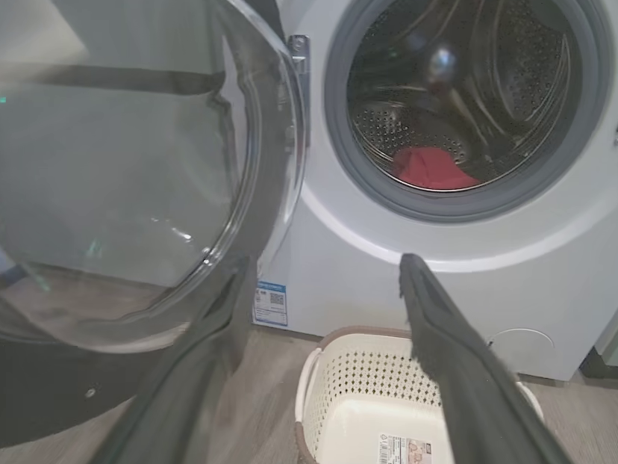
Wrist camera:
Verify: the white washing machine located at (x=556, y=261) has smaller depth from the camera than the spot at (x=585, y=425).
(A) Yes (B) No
A
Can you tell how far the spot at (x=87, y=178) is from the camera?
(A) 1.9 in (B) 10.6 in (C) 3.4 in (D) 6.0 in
B
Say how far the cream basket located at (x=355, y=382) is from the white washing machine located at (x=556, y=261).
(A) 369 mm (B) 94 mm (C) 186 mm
A
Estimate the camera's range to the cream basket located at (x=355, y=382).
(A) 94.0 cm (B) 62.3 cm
B
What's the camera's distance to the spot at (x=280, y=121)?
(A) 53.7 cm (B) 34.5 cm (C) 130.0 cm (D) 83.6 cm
B
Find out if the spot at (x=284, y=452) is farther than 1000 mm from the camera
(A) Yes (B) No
B
